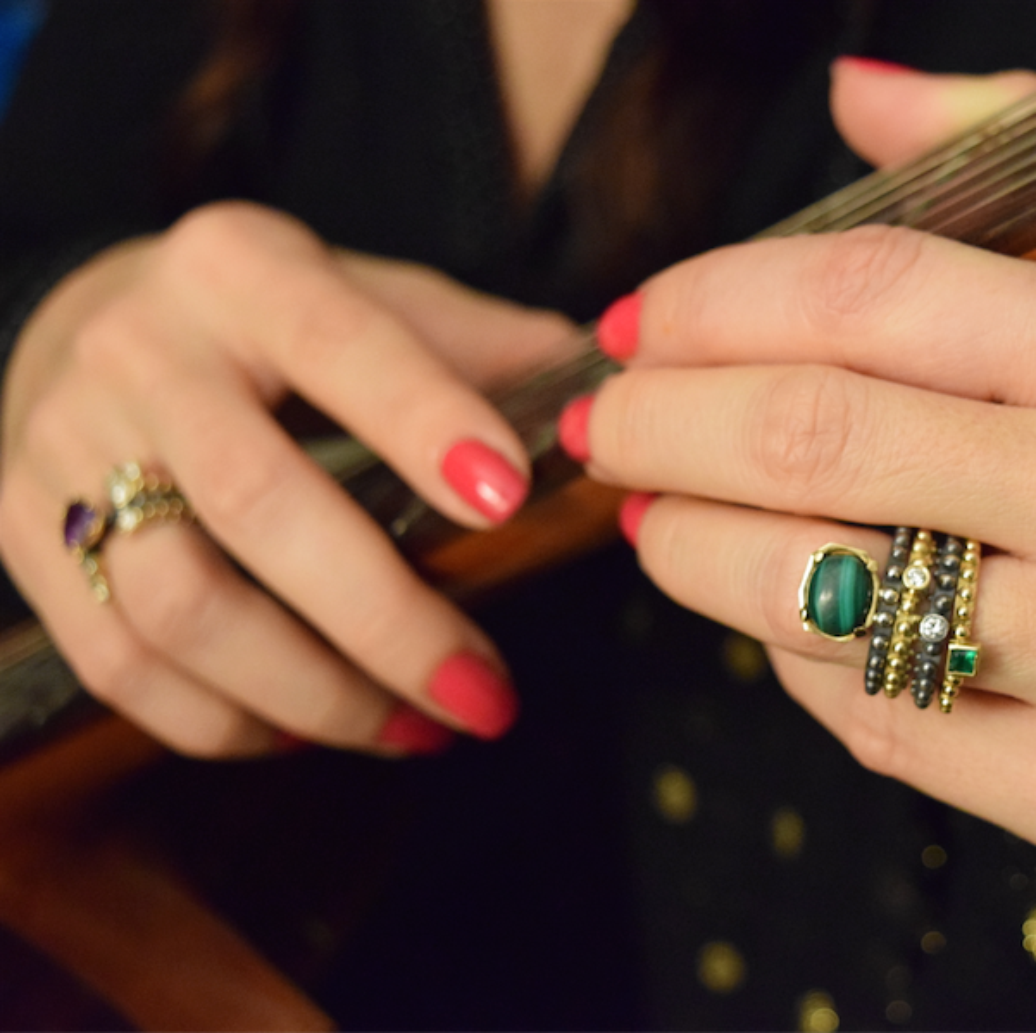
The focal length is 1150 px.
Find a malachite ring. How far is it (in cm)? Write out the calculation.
Position in the image: (838, 592)
Edges: (831, 638), (845, 545)
Size in the image = √((845 − 831)² + (638 − 545)²) = 94 px
Physical size ≈ 1.3 cm
Depth = focal length × physical size / size in the image = 1150 × 1.3 / 94 = 15.9 cm
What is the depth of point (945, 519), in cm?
15.6
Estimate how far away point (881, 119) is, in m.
0.209
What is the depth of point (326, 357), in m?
0.216
